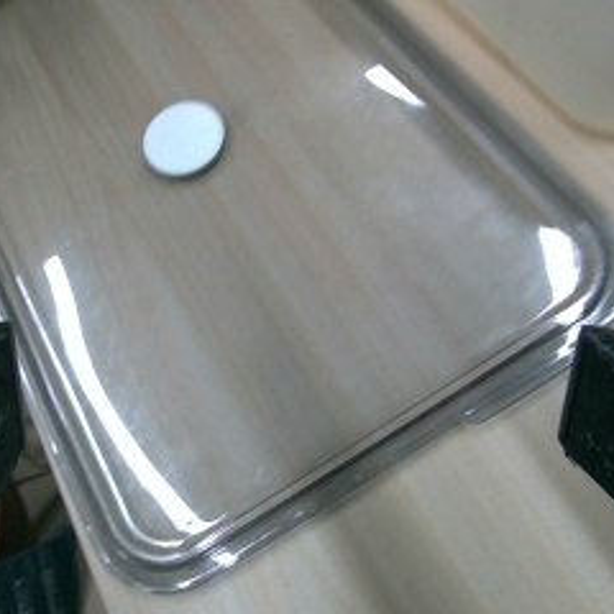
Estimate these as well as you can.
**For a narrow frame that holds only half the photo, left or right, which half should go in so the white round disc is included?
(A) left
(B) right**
A

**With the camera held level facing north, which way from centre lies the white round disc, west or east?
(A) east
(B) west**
B

